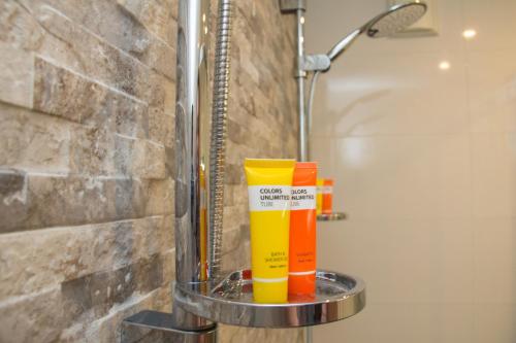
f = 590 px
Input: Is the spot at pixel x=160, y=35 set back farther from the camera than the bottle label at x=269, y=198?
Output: Yes.
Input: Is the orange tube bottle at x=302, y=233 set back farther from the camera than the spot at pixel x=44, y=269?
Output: Yes.
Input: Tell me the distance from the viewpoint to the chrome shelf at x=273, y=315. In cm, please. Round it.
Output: 42 cm.
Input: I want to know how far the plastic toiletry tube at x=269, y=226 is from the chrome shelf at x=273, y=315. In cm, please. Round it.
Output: 7 cm.
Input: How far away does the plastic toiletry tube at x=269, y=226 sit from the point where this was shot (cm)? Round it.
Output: 45 cm.
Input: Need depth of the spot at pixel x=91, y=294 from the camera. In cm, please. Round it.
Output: 43 cm.
